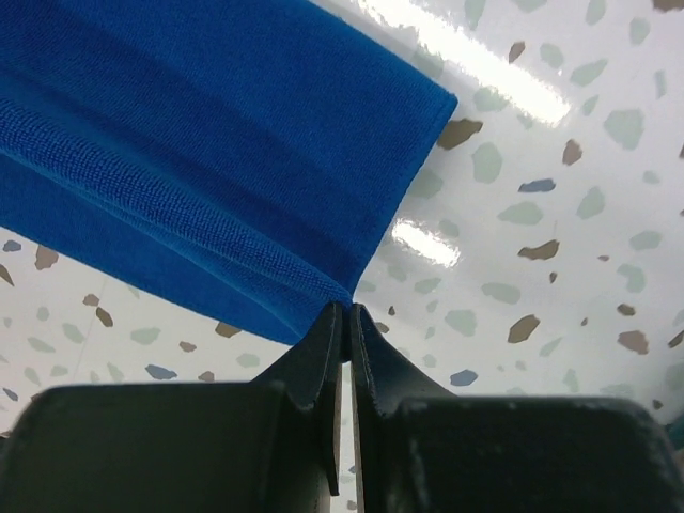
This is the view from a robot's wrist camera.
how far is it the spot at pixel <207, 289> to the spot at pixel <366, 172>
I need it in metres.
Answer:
~0.107 m
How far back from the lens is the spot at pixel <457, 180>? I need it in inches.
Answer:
~7.8 in
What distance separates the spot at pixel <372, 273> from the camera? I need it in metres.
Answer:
~0.221 m
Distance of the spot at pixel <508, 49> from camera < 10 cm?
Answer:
no
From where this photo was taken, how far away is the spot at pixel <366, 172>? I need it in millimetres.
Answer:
~182 mm
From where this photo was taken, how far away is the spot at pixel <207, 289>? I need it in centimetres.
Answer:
~22.4 cm
